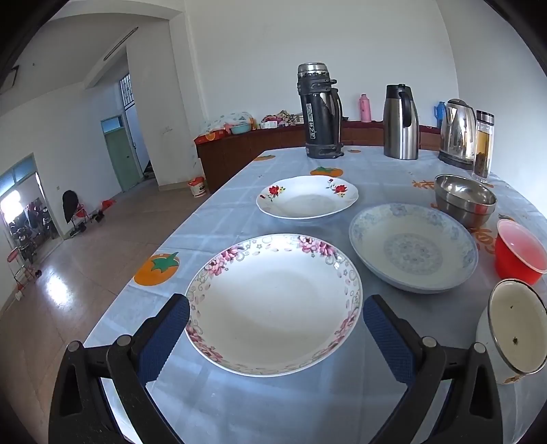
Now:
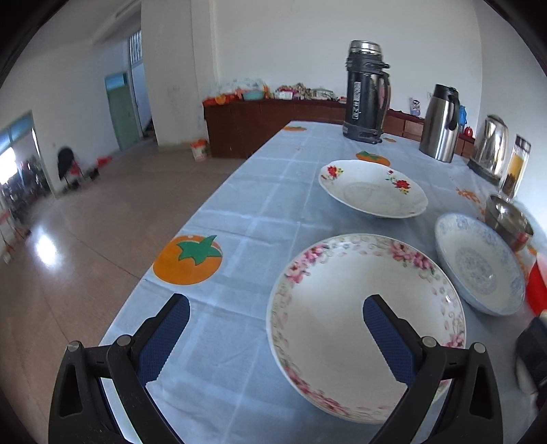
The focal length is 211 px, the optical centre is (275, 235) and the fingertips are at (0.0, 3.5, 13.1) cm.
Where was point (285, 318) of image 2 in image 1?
[202, 298]
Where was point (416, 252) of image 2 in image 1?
[320, 242]
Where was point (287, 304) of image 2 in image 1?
[206, 289]
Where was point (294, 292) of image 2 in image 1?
[213, 282]
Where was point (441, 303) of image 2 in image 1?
[345, 284]
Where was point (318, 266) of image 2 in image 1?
[235, 263]
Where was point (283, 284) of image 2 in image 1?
[203, 275]
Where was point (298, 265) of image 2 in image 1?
[216, 262]
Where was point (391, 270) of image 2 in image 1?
[302, 261]
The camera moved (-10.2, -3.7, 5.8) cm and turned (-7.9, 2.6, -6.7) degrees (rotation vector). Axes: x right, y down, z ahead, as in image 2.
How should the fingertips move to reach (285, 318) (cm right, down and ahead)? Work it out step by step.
Same point in image 1: (202, 298)
Lens distortion: too large to triangulate
Estimated depth ≈ 15.5 cm
Right of the camera ≈ 0.8 cm
Down from the camera ≈ 6.5 cm
Offset = (right, down, depth) − fingertips = (0.8, 6.5, 15.5) − (0.0, 3.5, 13.1) = (0.8, 3.0, 2.4) cm
Between the fingers? no
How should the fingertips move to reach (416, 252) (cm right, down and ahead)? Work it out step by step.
Same point in image 1: (320, 242)
Lens distortion: too large to triangulate
Estimated depth ≈ 17.9 cm
Right of the camera ≈ 14.3 cm
Down from the camera ≈ 1.7 cm
Offset = (right, down, depth) − fingertips = (14.3, 1.7, 17.9) − (0.0, 3.5, 13.1) = (14.3, -1.8, 4.8) cm
Between the fingers? no
